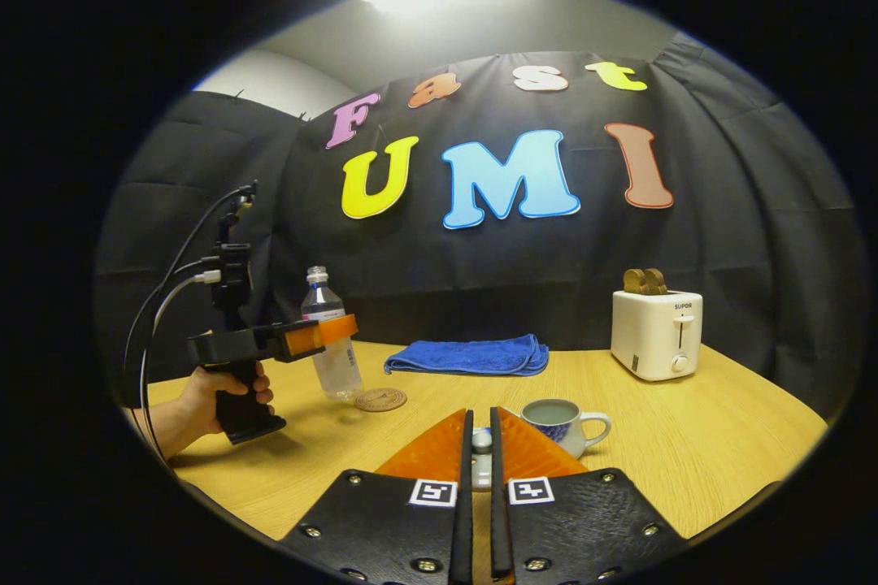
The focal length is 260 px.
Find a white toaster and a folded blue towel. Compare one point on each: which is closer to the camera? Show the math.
White toaster: pixel (656, 335), depth ~ 34.7 cm
Folded blue towel: pixel (469, 356), depth ~ 56.7 cm
Depths: 34.7 < 56.7
Closer: white toaster
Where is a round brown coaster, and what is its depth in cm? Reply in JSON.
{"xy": [380, 398], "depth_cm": 38.7}
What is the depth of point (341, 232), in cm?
74.0
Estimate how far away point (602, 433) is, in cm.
20.8
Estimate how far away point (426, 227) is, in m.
0.675
